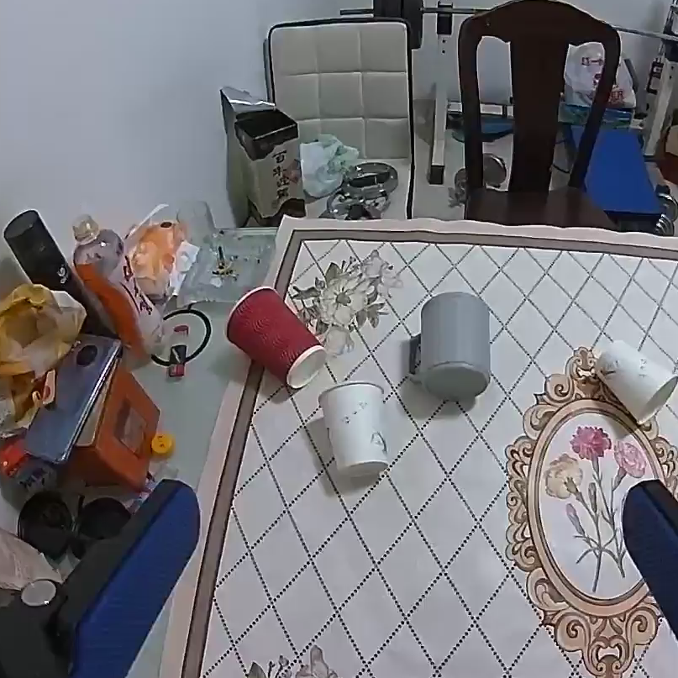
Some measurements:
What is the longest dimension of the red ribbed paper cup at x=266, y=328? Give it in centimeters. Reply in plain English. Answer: Measured end to end, the red ribbed paper cup at x=266, y=328 is approximately 13.1cm.
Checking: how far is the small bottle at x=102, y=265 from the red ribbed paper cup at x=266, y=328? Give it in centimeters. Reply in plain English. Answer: The Euclidean distance from the small bottle at x=102, y=265 to the red ribbed paper cup at x=266, y=328 measures 21.8cm.
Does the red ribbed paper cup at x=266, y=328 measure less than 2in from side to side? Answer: No
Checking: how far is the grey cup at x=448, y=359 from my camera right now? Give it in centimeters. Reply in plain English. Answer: The grey cup at x=448, y=359 lies at roughly 56.1cm from the camera.
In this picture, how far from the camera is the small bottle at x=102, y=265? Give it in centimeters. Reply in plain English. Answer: The depth of the small bottle at x=102, y=265 is 53.1cm.
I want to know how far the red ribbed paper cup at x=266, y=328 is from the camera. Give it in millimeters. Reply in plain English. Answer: The range from the camera to the red ribbed paper cup at x=266, y=328 is 600mm.
